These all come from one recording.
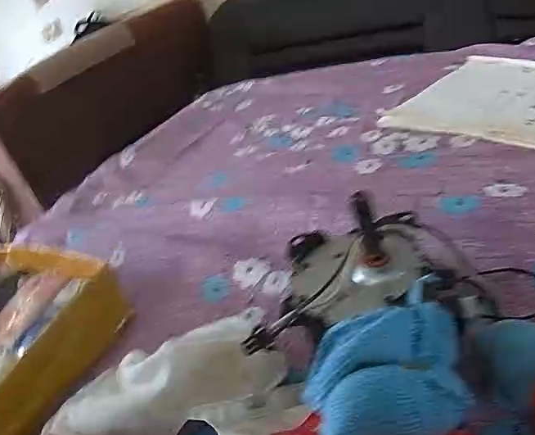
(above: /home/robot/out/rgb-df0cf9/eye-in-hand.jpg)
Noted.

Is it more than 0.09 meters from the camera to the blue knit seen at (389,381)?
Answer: Yes.
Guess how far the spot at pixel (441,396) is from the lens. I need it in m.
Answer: About 0.138 meters.
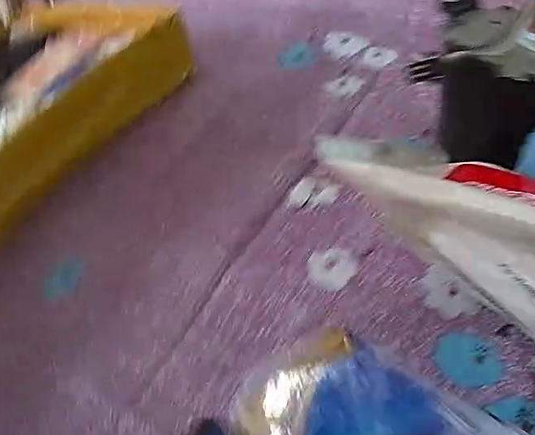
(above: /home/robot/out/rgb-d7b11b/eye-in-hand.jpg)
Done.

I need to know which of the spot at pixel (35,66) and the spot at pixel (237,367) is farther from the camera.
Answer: The spot at pixel (35,66).
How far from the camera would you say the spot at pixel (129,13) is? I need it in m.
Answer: About 0.293 meters.
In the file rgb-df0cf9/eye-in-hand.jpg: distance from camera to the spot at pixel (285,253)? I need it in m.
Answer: About 0.322 meters.
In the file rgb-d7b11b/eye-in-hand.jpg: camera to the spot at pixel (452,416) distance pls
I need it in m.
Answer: About 0.080 meters.
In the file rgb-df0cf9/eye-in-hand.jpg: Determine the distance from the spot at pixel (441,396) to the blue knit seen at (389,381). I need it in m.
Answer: About 0.017 meters.
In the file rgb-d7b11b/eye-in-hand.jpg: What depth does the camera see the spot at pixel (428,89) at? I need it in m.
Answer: About 0.232 meters.
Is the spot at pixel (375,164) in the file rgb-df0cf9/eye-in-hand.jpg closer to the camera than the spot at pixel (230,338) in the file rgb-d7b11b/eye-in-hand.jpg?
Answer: No.
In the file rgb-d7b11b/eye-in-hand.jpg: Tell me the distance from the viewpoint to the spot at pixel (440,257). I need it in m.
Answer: About 0.155 meters.
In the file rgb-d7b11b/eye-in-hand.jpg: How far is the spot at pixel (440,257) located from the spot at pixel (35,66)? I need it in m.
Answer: About 0.292 meters.
